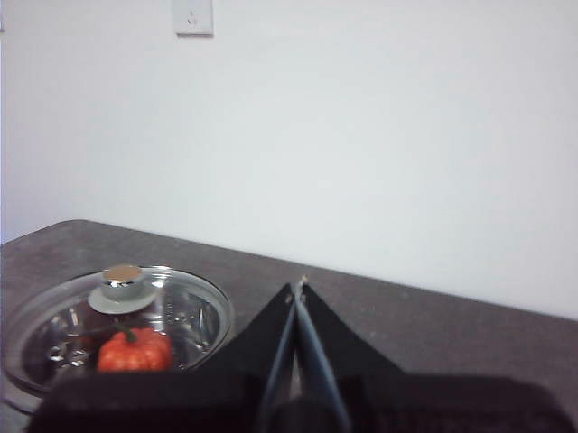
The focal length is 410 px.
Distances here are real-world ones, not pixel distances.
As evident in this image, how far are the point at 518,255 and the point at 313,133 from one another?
446mm

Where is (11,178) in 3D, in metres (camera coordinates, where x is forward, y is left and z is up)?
(1.131, 0.789, 0.103)

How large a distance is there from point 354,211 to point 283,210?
15.9 cm

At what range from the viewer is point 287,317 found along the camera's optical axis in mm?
104

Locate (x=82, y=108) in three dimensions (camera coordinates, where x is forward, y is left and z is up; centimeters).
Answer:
(97.6, 50.9, 25.5)

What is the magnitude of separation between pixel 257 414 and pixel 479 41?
73.8 centimetres

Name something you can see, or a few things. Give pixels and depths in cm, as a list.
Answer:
- lid [118,319]: 43.5 cm
- orange pumpkin [134,350]: 45.8 cm

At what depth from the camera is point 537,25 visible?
627mm

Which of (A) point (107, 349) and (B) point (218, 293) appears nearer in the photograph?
(A) point (107, 349)

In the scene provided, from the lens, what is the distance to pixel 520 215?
0.727 meters

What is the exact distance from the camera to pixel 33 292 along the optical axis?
29.29 inches

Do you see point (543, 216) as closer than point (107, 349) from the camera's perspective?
No

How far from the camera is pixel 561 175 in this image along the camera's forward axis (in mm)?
684

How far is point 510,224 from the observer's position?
738 mm

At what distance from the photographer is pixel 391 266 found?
84.8 centimetres

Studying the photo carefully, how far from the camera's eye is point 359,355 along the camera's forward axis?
0.280ft

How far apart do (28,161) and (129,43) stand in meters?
0.468
